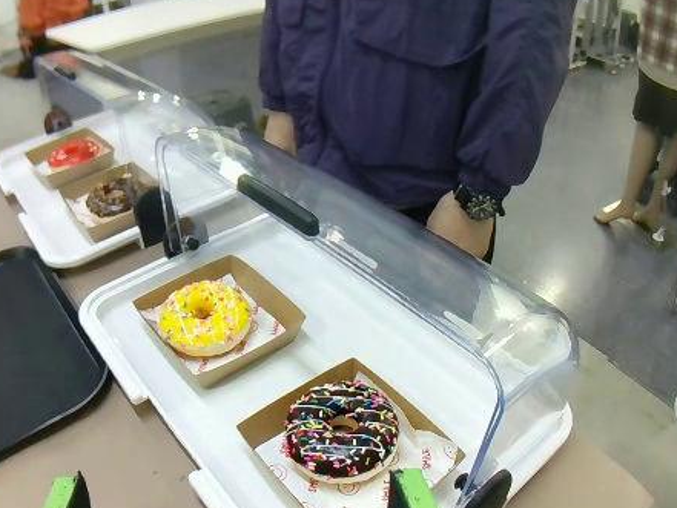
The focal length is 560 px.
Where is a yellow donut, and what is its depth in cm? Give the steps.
Pixel: (206, 316)
Endpoints: (158, 319), (250, 319)
Apparent size = 250 - 158 = 92 px
True size ≈ 9.4 cm
Depth = focal length · true size / apparent size = 560 · 9.4 / 92 = 57.2 cm
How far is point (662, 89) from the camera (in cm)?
156.1
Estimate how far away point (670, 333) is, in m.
1.585
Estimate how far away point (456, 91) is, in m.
0.641
